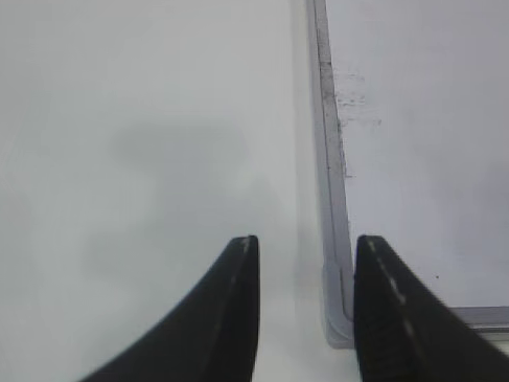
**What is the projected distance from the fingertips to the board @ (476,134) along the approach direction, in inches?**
10.8 inches

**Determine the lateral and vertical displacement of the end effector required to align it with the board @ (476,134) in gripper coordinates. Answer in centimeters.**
right 13.3 centimeters / down 6.4 centimeters

